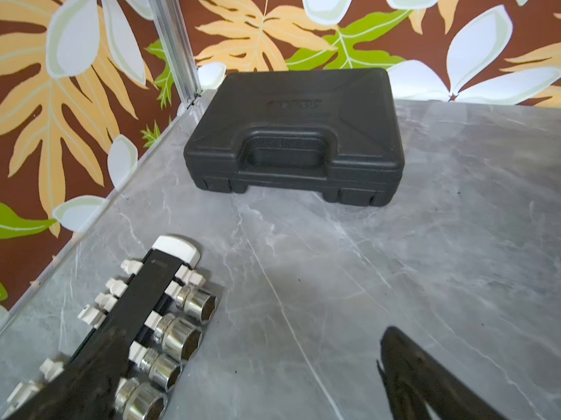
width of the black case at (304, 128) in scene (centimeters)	22.5
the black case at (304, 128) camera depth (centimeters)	28.3
